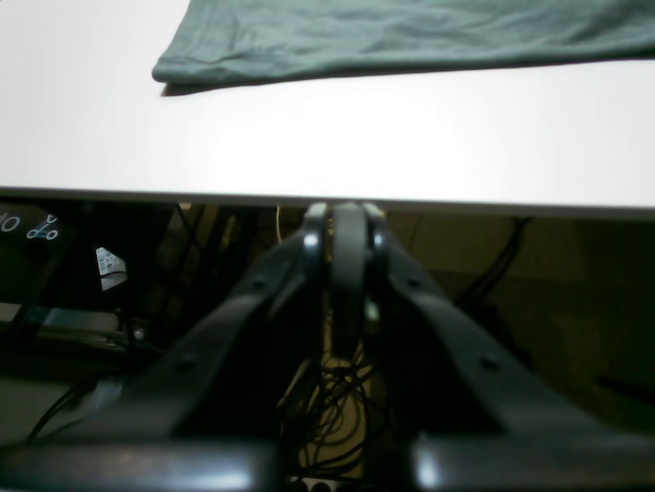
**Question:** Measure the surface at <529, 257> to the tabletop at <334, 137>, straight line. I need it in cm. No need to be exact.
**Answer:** That's roughly 95 centimeters.

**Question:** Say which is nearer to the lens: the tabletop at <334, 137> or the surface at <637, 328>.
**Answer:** I'd say the tabletop at <334, 137>.

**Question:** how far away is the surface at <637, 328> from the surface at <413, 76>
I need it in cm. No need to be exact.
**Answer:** Estimated: 95 centimeters.

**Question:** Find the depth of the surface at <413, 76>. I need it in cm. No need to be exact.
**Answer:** 17 centimeters from the camera.

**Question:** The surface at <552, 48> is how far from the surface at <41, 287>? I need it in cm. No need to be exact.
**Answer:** The distance is about 81 centimeters.

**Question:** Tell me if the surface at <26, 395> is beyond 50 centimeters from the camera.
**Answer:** yes

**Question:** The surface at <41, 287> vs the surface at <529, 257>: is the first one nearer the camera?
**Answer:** yes

